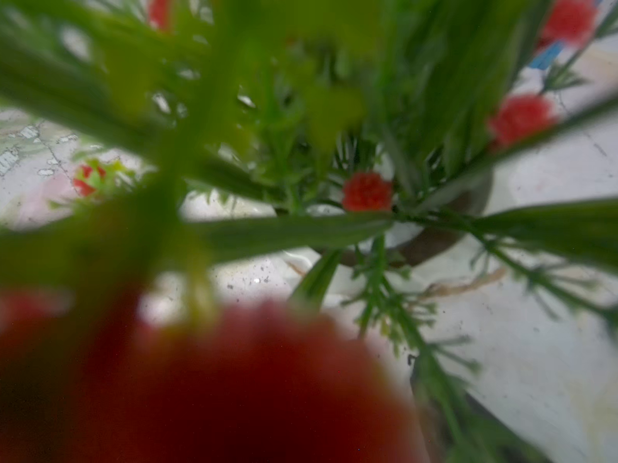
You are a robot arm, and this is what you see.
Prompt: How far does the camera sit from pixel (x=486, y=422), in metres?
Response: 0.071

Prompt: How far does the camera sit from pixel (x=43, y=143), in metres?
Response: 0.191

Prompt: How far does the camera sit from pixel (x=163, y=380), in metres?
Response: 0.046

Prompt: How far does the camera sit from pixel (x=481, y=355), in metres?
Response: 0.136

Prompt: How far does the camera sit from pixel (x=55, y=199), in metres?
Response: 0.173

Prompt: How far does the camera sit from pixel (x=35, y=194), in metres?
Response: 0.176

